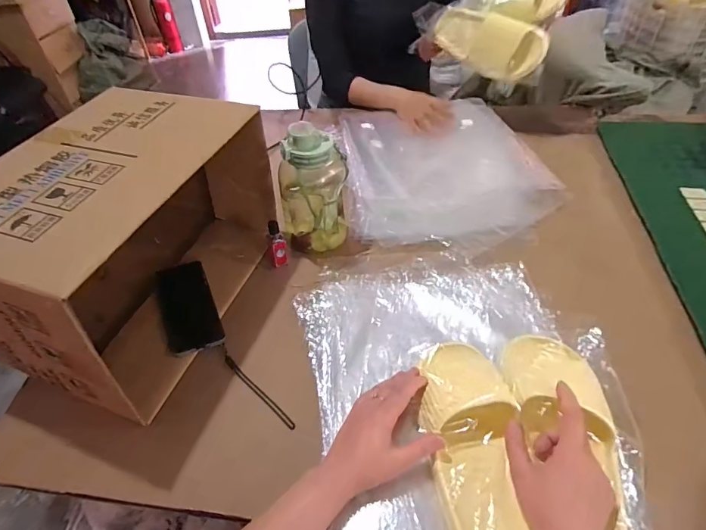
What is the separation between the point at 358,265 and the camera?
711mm

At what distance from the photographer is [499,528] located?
1.432ft

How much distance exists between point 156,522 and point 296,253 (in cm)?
78.5

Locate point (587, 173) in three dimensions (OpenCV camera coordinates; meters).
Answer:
(0.450, -0.179, 0.885)

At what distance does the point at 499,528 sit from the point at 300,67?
1.419 metres

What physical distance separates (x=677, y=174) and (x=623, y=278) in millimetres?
341

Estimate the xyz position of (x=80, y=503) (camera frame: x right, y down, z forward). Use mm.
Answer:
(-675, 590, 985)

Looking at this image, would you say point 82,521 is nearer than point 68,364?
No

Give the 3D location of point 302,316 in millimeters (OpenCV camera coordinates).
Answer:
(-77, 76, 625)

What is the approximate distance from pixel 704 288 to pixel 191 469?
2.461 ft

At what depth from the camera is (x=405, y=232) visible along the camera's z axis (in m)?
0.756

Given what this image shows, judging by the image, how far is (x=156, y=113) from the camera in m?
0.589

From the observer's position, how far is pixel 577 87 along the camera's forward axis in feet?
3.560

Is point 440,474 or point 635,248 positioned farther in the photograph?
point 635,248

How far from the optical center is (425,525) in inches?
17.76

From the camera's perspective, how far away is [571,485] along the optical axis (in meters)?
0.433

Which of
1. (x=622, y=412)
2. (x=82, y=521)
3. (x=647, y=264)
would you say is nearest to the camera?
(x=622, y=412)

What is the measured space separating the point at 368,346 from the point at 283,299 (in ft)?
0.500

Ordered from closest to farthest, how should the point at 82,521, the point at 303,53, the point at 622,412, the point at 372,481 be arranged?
the point at 372,481, the point at 622,412, the point at 82,521, the point at 303,53

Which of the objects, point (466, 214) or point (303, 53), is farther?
point (303, 53)

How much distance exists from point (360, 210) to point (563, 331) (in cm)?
37.9

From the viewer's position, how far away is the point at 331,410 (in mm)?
536

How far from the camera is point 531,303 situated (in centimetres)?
64.1
